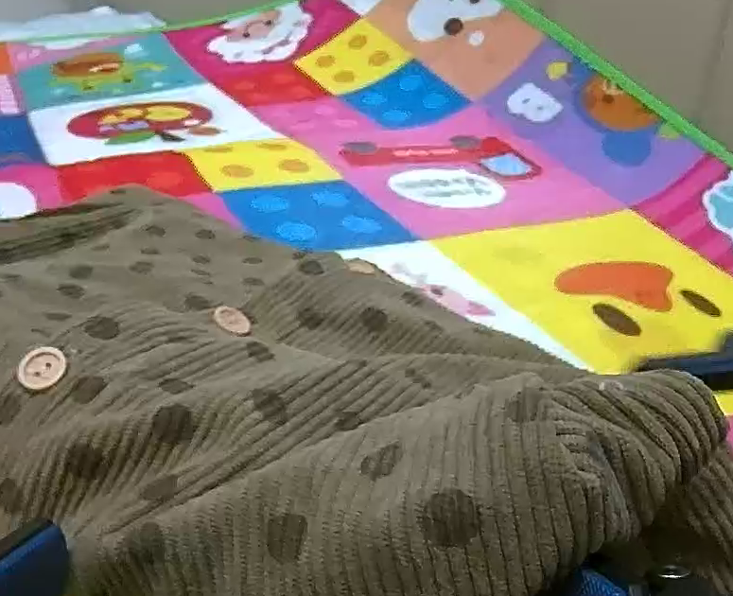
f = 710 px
* **the point at (105, 146) depth value:** 52.2 cm.
* **sensor-to-point at (622, 99) distance:** 57.9 cm.
* **the point at (363, 81) vs the point at (149, 166) farther:** The point at (363, 81).
* **relative depth the point at (84, 163) wrt the point at (643, 411):** 35.5 cm.
* **the point at (501, 253) camera range:** 42.0 cm.
* **Euclidean the point at (643, 411)–the point at (84, 163):** 45.0 cm.
